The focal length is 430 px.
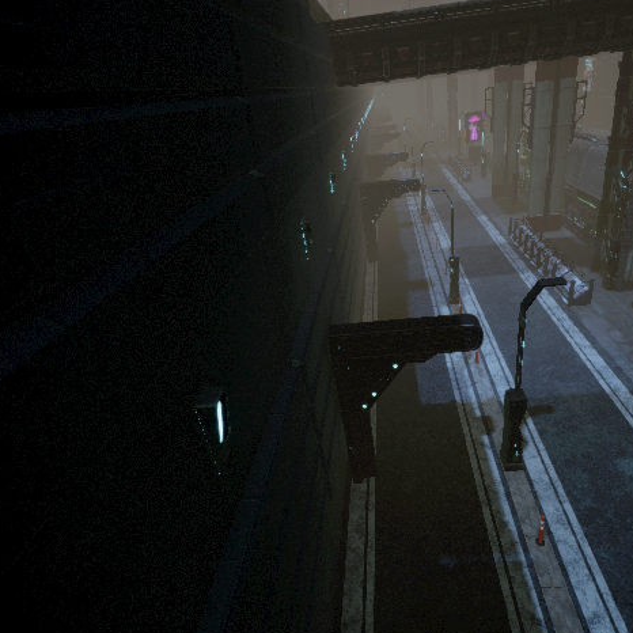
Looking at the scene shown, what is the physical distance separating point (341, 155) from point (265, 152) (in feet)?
45.9

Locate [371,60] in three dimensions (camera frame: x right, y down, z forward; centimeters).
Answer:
(213, -964, 1648)

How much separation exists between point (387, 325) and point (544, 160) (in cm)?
2264

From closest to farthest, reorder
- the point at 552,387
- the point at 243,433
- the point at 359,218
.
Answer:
1. the point at 243,433
2. the point at 552,387
3. the point at 359,218

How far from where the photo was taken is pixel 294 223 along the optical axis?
886 cm

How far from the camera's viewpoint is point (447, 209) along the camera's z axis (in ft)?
120

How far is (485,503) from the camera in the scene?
433 inches

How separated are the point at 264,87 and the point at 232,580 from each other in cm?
680

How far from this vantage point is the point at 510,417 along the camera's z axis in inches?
431

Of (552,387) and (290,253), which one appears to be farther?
(552,387)

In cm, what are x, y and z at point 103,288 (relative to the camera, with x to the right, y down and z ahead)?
(-127, -16, 278)

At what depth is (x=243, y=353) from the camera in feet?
17.9

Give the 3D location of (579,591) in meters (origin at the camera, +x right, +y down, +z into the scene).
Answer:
(5.64, 5.91, 8.68)

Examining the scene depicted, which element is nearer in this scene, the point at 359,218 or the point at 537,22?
the point at 537,22

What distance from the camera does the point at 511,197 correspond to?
35.2 m

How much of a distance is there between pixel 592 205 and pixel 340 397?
25.6m

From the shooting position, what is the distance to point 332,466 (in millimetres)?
9441

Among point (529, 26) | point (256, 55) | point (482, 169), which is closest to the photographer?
point (256, 55)

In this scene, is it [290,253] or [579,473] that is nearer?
[290,253]

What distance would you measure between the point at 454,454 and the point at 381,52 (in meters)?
14.6

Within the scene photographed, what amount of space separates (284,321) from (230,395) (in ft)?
8.86

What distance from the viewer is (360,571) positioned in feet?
33.1

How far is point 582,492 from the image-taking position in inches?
421
